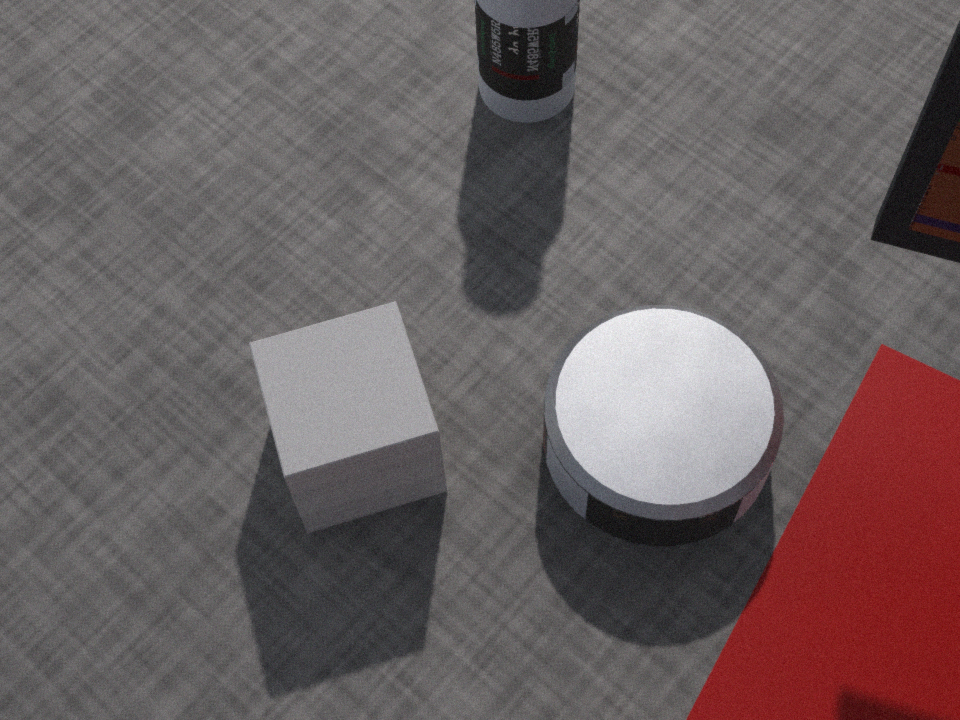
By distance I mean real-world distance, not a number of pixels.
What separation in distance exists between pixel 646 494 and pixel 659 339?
0.199 feet

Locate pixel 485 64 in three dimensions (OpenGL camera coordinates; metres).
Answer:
(0.002, 0.123, -0.547)

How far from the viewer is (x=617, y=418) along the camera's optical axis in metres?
0.46

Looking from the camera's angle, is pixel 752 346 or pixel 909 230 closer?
pixel 909 230

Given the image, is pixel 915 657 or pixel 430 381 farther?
pixel 430 381

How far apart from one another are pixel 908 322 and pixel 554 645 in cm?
19.1

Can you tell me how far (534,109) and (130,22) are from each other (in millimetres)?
194

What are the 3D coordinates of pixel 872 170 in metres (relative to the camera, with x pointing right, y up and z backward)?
(0.164, 0.079, -0.549)

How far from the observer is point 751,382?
466mm

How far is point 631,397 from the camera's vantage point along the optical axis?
18.30 inches

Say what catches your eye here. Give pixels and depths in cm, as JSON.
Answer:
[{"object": "block", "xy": [350, 416], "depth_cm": 44.4}]

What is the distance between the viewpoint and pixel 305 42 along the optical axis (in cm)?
59.1

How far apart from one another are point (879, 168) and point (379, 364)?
23.9 cm

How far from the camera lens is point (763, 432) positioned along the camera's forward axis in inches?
17.99

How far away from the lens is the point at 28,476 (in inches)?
19.52

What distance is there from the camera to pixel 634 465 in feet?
1.49

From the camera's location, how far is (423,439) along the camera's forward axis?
442 millimetres

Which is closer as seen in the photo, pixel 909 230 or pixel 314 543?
pixel 909 230
